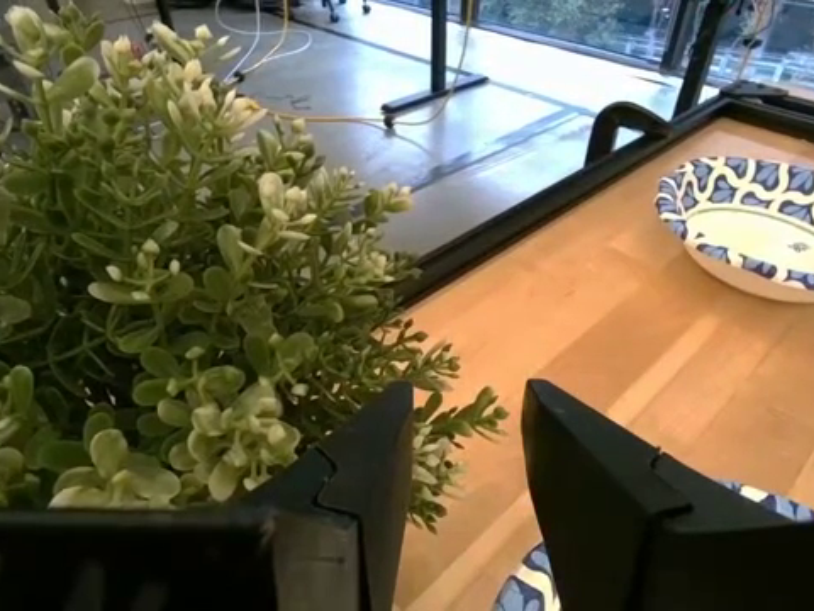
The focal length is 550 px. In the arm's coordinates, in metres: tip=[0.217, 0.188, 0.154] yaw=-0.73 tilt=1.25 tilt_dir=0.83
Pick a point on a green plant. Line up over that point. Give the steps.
Green plant: at (92, 255)
Spot straight below the gripper: below the picture
Offset right in the picture ≈ -0.077 m
Offset up in the picture ≈ 0.021 m
Picture right, in the arm's axes = (cos(yaw), sin(yaw)) = (cos(-0.73), sin(-0.73)) = (0.745, -0.667)
Picture up, in the arm's axes = (-sin(yaw), cos(yaw)) = (0.667, 0.745)
Move = offset right · picture right + offset up · picture up = -0.077 · (0.745, -0.667) + 0.021 · (0.667, 0.745) = (-0.043, 0.067) m
Goal = tip + move = (0.217, 0.188) + (-0.043, 0.067) = (0.174, 0.255) m
Length of the move = √((-0.043)² + 0.067²) = 0.080 m
Already lined up (within 0.02 m)? 0.080 ≥ 0.02, so no
